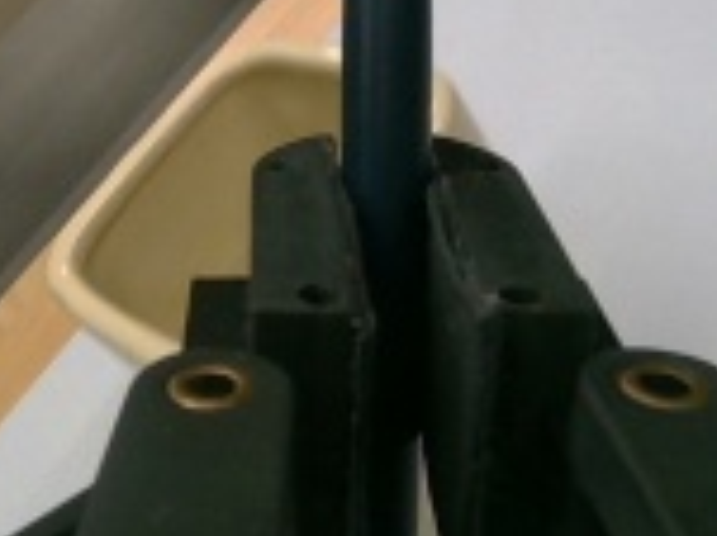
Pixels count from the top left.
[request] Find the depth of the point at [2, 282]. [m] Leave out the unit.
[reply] 1.61
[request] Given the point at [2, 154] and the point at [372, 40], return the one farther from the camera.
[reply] point at [2, 154]
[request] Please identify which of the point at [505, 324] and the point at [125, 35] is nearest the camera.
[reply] point at [505, 324]
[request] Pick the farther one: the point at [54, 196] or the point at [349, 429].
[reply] point at [54, 196]
